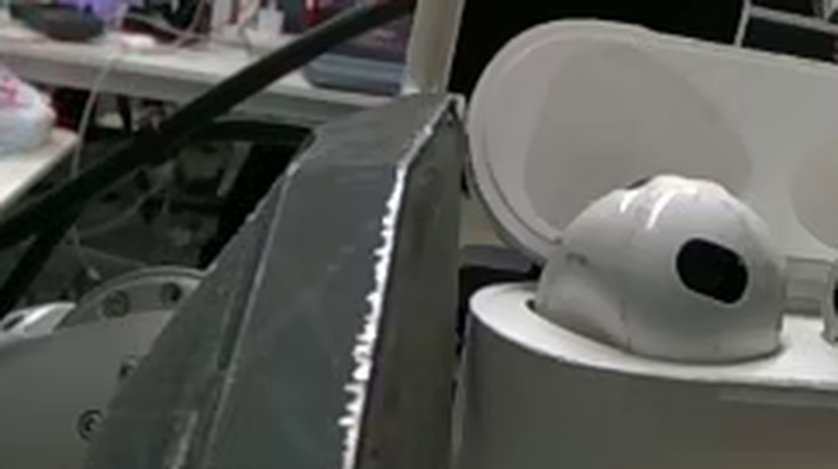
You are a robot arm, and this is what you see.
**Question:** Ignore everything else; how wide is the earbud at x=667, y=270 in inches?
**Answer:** 0.8 in

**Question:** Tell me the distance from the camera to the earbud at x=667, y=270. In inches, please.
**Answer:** 4.3 in

